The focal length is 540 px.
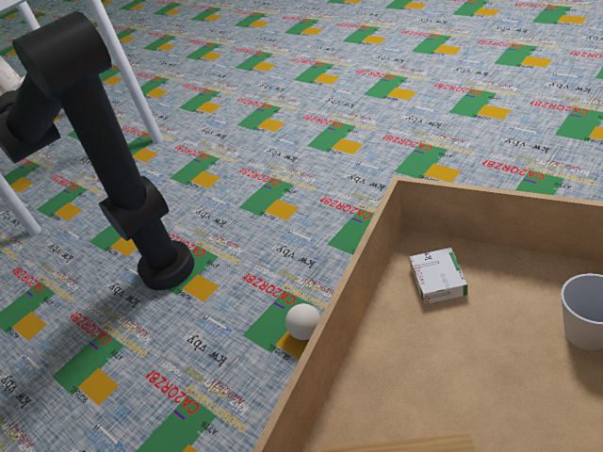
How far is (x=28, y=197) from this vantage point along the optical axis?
1341mm

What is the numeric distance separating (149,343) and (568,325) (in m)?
0.658

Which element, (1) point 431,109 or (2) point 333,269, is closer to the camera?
(2) point 333,269

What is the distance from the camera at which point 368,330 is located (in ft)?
2.769

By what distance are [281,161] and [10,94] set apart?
554 mm

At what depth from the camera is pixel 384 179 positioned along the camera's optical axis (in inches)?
43.61

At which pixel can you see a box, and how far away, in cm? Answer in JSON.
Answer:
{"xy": [438, 276], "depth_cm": 85.8}

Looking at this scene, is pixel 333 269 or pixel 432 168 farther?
pixel 432 168

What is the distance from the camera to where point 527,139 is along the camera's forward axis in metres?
1.106

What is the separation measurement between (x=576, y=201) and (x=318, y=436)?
0.505m

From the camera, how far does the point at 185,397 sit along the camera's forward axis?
826mm

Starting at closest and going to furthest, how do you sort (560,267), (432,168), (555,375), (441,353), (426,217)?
(555,375) < (441,353) < (560,267) < (426,217) < (432,168)

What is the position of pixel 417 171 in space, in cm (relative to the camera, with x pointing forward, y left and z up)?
(110.4, -24.0, 11.2)

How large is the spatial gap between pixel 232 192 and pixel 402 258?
0.431m

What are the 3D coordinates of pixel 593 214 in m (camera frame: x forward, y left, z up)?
(0.792, -0.431, 0.017)

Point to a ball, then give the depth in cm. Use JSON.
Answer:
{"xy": [301, 321], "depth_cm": 82.2}

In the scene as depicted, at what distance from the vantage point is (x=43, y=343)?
970mm

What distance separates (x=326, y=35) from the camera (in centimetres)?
167.2

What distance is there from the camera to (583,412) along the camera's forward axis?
686 millimetres
